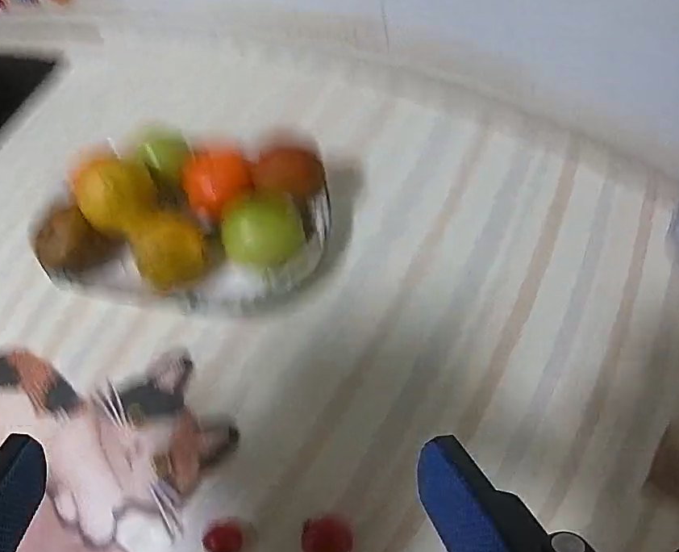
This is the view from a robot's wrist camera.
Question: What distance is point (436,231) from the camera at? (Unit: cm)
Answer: 39.7 cm.

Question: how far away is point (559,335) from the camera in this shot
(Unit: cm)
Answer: 34.8 cm.

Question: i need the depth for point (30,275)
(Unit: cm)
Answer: 42.0 cm.

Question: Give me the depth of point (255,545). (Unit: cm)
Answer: 29.9 cm.

